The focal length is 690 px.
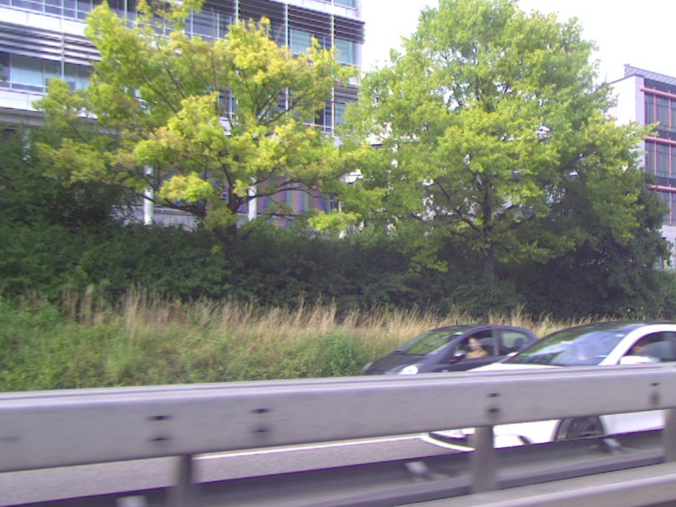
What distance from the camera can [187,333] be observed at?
16282 mm

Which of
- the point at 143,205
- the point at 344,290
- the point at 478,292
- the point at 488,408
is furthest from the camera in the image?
the point at 143,205

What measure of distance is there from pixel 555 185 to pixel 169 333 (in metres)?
17.8

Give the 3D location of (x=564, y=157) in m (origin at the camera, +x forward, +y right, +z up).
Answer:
(25.81, 8.54, 3.45)

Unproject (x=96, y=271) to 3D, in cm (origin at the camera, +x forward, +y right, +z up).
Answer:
(2088, -707, -53)

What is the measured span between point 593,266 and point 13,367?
25086mm

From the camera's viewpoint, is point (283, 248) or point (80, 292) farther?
point (283, 248)

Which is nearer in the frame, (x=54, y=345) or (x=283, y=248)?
(x=54, y=345)

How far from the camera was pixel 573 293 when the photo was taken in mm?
31287

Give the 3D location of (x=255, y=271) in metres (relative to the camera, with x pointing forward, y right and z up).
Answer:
(22.63, -2.63, -0.58)

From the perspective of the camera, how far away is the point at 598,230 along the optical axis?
3145cm

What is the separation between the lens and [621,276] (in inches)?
1193

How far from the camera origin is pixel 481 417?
2.70 m

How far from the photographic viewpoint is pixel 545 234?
92.1 feet

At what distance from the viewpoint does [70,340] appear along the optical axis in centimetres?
1486

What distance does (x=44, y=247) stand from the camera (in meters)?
21.1

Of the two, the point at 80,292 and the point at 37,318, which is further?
the point at 80,292

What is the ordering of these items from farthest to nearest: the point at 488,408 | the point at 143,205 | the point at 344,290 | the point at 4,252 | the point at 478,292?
the point at 143,205
the point at 478,292
the point at 344,290
the point at 4,252
the point at 488,408

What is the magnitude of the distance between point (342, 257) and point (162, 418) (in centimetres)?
1517

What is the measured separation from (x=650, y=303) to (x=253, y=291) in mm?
21183

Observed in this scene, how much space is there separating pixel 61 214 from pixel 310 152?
376 inches

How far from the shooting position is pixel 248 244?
24.4m

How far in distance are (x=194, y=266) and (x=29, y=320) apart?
6.46m
